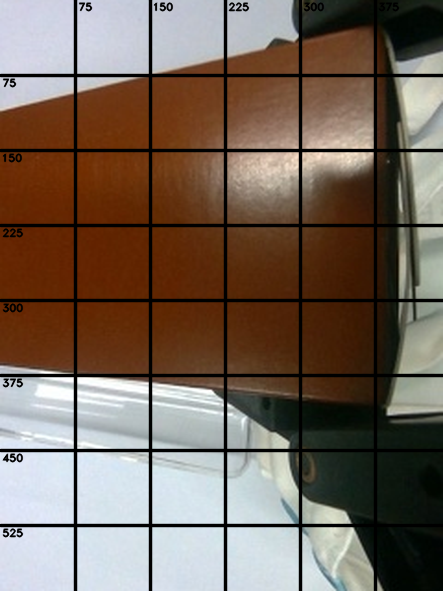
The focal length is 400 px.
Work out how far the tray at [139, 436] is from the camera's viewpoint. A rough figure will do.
About 291 mm.

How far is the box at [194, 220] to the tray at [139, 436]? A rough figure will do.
About 251 mm apart.

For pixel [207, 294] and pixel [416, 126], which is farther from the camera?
My answer is pixel [416, 126].

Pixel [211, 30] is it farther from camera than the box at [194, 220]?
Yes

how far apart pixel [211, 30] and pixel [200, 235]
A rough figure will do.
roughly 229 mm

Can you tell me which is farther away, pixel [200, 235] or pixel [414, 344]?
It would be pixel [414, 344].

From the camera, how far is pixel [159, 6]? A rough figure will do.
Its depth is about 249 mm.

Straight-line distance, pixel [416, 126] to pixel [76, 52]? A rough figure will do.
roughly 220 mm

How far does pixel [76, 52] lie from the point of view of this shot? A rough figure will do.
261 mm.

